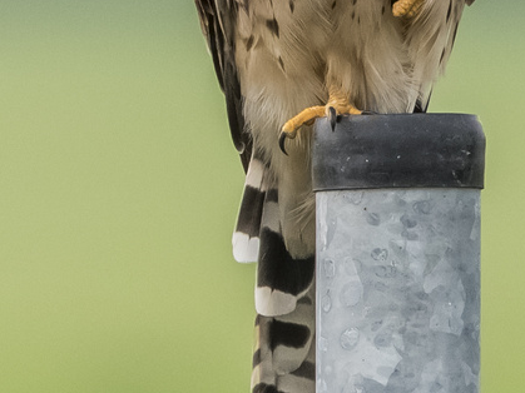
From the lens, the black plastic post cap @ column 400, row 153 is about 94.3 cm away.
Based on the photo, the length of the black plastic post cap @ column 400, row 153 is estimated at 6.5 cm.
